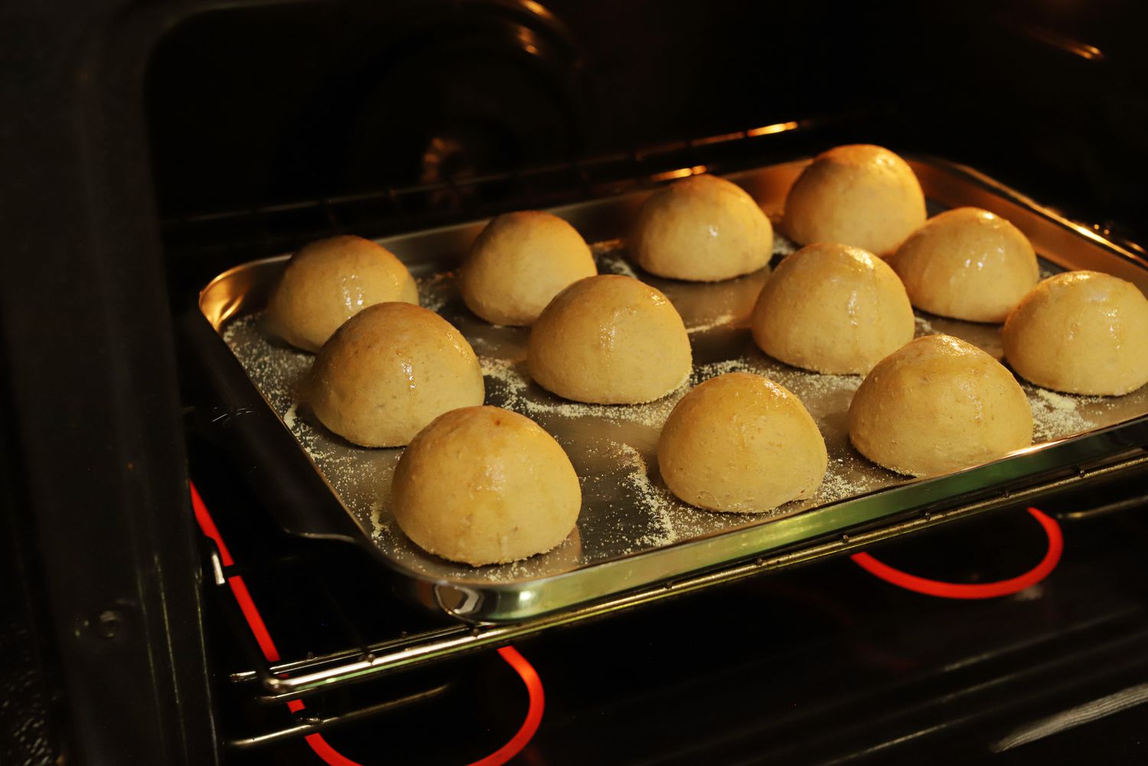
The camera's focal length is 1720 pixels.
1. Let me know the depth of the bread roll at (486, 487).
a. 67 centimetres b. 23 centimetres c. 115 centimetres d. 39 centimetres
a. 67 centimetres
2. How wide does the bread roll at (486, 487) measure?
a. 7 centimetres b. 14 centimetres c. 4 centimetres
a. 7 centimetres
